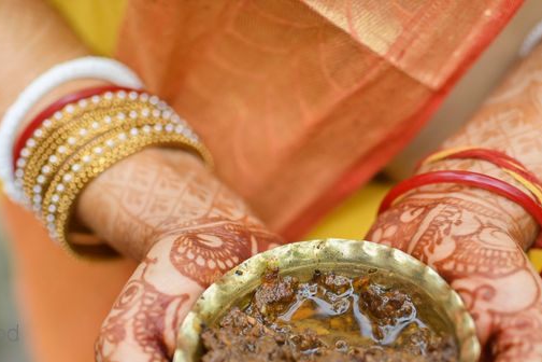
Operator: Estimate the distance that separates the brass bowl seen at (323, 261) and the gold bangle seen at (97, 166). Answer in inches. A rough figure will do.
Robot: Roughly 4 in in a straight line.
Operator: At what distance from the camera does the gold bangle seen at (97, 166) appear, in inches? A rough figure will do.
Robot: Roughly 18 in from the viewpoint.
